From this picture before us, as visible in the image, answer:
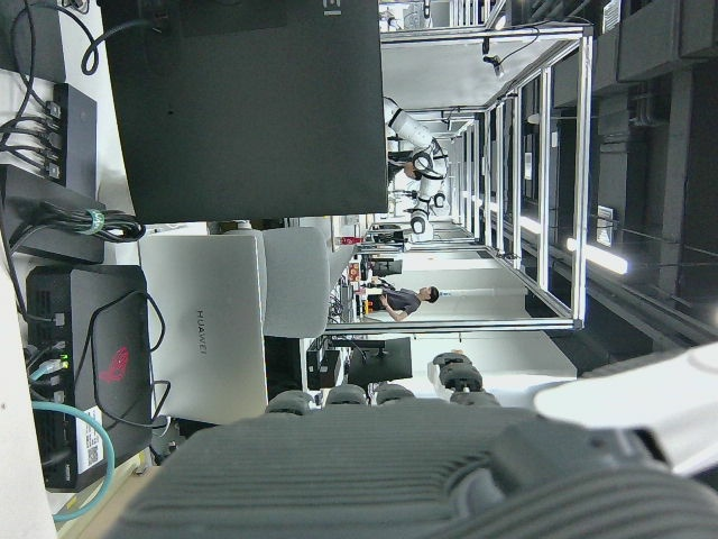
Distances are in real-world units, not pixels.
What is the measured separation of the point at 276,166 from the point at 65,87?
10.76 inches

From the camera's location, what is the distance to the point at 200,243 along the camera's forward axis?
77.8 cm

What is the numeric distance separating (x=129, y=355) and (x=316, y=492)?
725 millimetres

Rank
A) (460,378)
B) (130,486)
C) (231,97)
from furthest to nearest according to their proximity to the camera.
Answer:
(130,486) → (231,97) → (460,378)

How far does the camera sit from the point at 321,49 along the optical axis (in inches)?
24.74

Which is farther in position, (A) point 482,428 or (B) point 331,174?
(B) point 331,174

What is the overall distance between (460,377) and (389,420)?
0.353 feet

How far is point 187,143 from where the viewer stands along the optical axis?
0.67 m

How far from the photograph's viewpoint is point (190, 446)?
0.10m

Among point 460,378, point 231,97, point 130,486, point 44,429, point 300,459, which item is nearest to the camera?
point 300,459

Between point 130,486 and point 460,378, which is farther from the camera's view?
point 130,486

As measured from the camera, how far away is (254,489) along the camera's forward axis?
85mm

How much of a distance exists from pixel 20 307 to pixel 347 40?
18.82 inches

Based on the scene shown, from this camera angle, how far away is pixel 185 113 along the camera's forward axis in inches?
26.08

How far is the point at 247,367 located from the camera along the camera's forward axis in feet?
2.71

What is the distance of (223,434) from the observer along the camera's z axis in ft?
0.34

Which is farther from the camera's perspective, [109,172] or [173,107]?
[109,172]

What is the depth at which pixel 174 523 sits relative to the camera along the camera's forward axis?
77mm

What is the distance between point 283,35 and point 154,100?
186 mm

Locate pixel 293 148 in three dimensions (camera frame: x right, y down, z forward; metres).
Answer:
(-0.086, -0.159, 0.666)

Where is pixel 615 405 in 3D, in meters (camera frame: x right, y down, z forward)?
(0.109, 0.057, 0.222)

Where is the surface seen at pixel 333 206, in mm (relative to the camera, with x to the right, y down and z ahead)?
(-35, -89, 689)

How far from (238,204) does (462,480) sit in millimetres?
655
